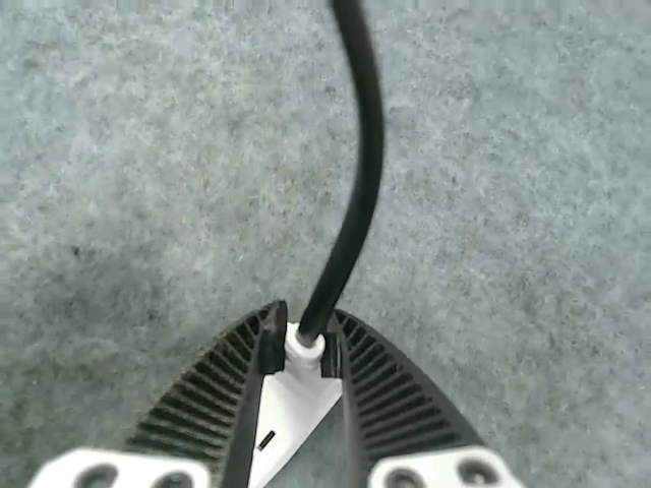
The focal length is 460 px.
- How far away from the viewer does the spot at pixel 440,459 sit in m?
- 0.074 m
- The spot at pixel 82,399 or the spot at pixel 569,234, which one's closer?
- the spot at pixel 82,399
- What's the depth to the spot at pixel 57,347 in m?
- 0.172 m
